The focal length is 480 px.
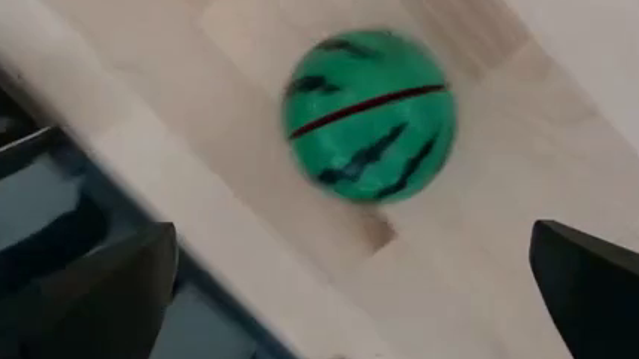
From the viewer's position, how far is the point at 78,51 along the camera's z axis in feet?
0.724

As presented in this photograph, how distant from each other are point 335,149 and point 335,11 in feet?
0.233

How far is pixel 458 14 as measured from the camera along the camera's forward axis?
7.12 inches

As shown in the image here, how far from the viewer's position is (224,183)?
0.231m

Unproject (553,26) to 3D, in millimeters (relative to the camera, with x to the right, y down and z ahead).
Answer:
(86, -56, 176)

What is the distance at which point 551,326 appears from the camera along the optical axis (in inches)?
8.75

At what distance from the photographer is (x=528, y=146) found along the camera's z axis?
0.194 metres

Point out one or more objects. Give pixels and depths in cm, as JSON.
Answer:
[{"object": "green watermelon ball", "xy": [370, 113], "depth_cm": 14.3}]

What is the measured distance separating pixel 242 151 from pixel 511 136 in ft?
0.382

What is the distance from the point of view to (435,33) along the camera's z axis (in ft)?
0.608

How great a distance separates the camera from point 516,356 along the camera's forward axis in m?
0.232

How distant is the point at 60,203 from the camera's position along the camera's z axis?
0.258m

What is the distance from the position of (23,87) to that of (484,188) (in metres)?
0.224

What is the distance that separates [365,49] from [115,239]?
7.14 inches

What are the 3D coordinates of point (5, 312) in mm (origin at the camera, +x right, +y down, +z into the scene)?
(-43, 18, 64)

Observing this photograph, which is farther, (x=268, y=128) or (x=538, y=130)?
(x=268, y=128)

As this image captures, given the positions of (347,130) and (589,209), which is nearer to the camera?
(347,130)

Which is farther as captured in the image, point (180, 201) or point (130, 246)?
point (180, 201)
